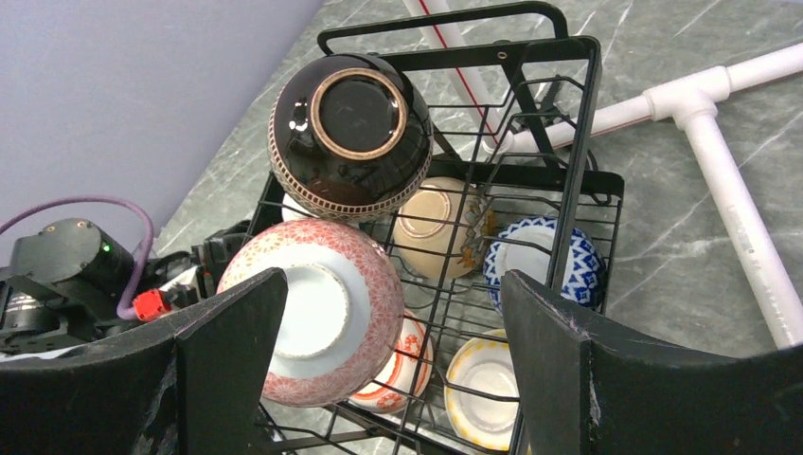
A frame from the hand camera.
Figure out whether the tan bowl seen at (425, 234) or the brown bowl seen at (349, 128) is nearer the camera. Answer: the brown bowl
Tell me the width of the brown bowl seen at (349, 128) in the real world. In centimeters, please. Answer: 10 centimeters
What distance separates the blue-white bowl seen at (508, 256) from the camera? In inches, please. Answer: 15 inches
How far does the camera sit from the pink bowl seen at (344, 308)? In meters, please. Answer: 0.21 meters
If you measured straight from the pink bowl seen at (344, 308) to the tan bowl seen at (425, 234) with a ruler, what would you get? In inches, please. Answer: 8 inches
